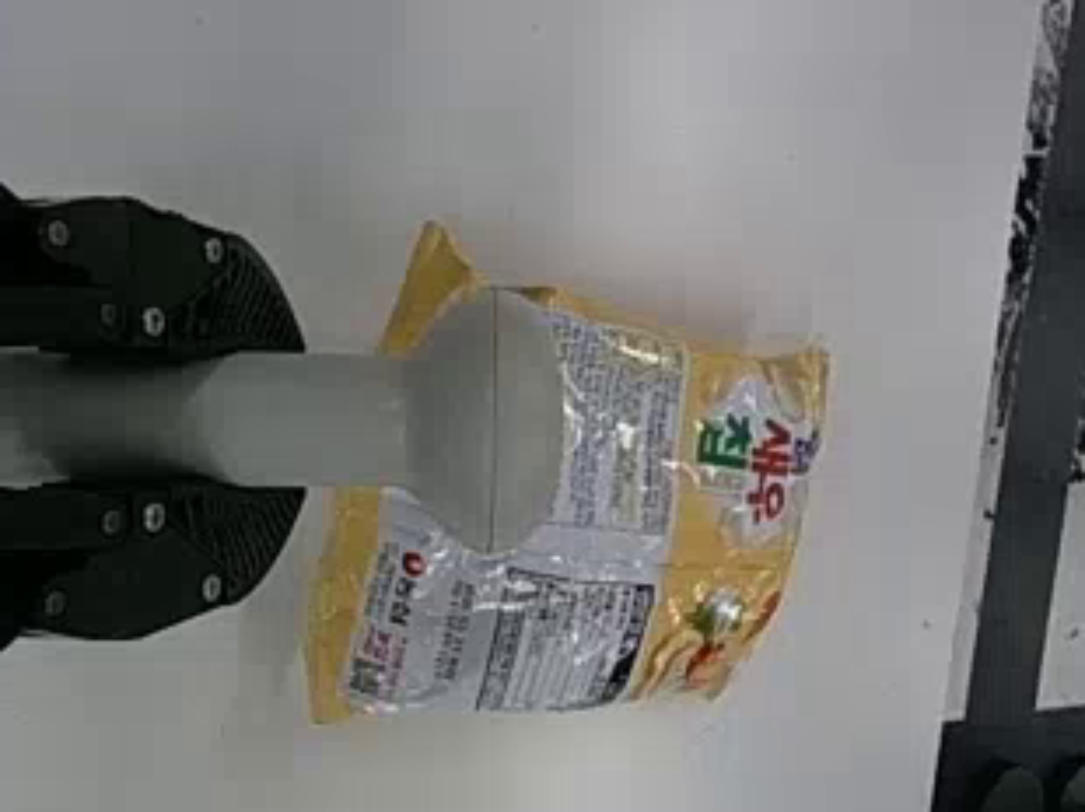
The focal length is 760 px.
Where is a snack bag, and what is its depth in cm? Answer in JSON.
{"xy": [617, 614], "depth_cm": 28.8}
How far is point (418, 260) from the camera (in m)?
0.260
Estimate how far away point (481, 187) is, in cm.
32.5
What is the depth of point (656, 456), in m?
0.291
